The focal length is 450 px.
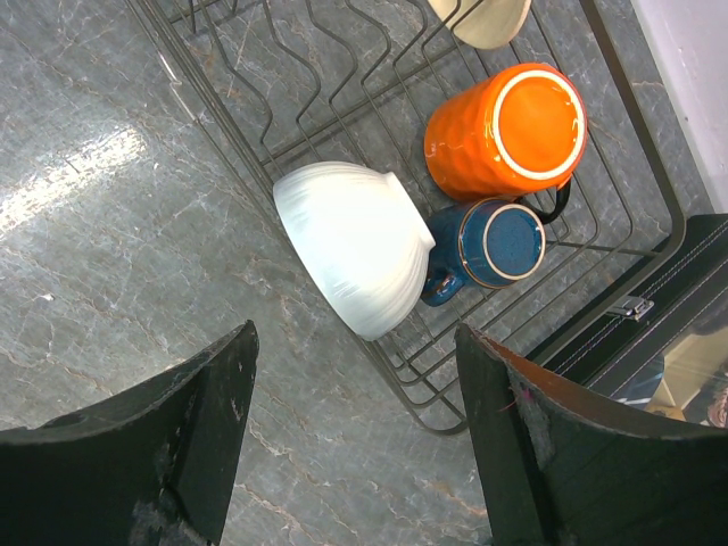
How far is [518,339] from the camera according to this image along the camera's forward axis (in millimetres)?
422

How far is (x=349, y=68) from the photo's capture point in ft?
1.166

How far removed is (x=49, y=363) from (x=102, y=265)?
76mm

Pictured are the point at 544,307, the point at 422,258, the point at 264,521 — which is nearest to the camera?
the point at 422,258

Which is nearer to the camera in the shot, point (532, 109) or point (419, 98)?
point (532, 109)

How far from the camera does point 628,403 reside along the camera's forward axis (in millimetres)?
383

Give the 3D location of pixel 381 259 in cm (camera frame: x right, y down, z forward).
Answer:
(1.0, -0.8, 24.0)

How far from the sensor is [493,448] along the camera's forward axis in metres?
0.110

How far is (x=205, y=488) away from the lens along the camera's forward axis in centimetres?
9.9

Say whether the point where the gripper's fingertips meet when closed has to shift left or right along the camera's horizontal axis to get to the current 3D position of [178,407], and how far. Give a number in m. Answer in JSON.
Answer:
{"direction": "left", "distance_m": 0.033}

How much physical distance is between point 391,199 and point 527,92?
0.120m

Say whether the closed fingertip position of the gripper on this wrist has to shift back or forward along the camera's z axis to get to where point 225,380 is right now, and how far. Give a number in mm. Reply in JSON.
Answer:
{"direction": "back", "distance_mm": 35}

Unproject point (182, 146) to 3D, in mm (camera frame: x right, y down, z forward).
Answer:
(-131, -93, 322)

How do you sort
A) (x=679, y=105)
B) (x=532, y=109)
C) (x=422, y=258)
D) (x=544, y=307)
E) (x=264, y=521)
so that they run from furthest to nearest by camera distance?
(x=679, y=105) > (x=544, y=307) > (x=264, y=521) > (x=532, y=109) > (x=422, y=258)

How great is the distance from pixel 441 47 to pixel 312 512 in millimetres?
409

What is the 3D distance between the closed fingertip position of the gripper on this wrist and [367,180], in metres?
0.126

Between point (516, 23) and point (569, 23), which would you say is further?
point (569, 23)

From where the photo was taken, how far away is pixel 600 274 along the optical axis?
0.448 m

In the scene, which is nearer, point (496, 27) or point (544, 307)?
point (496, 27)

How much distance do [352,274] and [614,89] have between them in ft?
1.235

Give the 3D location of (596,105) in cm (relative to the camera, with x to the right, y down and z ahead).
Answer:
(23.1, -16.6, 43.4)

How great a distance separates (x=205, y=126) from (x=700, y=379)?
49.4 centimetres

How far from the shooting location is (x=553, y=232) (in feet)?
1.399

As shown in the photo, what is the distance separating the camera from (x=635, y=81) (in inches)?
17.57

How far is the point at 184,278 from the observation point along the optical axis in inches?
12.93

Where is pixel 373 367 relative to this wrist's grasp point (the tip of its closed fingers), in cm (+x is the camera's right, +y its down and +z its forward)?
(1.2, 5.9, 23.0)

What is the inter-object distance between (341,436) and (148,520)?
31.6 cm
